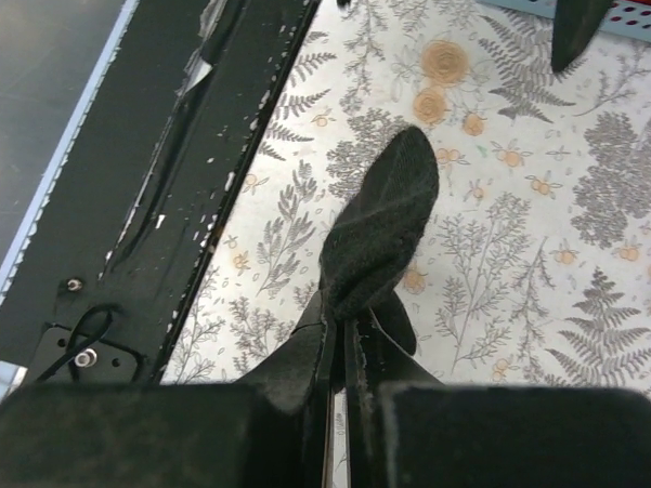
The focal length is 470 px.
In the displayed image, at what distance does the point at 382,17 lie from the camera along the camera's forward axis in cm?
38.9

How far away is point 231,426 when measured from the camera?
0.033 m

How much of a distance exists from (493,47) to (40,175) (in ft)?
1.237

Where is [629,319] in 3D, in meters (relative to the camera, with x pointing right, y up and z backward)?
(0.259, -0.064, -0.385)

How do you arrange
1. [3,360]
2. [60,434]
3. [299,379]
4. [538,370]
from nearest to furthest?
[60,434], [299,379], [3,360], [538,370]

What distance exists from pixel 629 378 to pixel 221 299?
1.126ft

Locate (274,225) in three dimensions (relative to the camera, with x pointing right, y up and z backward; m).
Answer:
(-0.039, 0.014, -0.368)

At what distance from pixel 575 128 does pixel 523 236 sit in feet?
0.353

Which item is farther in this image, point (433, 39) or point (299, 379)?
point (433, 39)

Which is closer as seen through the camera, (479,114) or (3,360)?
(3,360)

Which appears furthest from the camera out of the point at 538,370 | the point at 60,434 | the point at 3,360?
the point at 538,370

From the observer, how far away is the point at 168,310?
1.163ft

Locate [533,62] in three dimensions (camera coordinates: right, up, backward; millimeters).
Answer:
(180, 157, -396)

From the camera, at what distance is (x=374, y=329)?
10.8cm

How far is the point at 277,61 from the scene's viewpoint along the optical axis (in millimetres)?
378

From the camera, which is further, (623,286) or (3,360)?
(623,286)

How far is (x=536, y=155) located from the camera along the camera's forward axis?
1.278 feet

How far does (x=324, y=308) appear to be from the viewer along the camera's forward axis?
0.403ft

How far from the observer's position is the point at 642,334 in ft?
1.262

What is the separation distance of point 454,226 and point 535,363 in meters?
0.130

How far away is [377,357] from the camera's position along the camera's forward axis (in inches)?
3.58

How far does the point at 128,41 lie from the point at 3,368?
259mm

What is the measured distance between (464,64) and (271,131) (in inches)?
6.81
